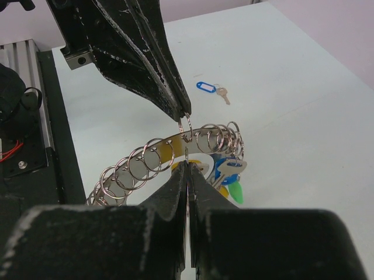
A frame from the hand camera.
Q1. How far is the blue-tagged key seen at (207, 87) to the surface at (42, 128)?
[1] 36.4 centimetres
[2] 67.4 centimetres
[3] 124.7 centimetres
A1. [1] 36.4 centimetres

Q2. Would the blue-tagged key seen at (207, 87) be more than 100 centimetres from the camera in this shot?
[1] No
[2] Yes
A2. [1] No

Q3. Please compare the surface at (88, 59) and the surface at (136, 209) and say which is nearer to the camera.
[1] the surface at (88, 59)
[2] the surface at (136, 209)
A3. [2] the surface at (136, 209)

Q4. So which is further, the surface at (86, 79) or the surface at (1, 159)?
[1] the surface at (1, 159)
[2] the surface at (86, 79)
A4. [2] the surface at (86, 79)

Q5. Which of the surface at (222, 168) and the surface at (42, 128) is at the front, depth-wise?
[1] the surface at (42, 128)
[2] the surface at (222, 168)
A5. [2] the surface at (222, 168)

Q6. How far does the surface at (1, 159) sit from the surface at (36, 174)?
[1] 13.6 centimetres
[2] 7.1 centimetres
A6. [2] 7.1 centimetres

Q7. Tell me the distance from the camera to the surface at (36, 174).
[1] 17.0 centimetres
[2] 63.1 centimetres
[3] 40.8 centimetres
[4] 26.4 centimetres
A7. [3] 40.8 centimetres

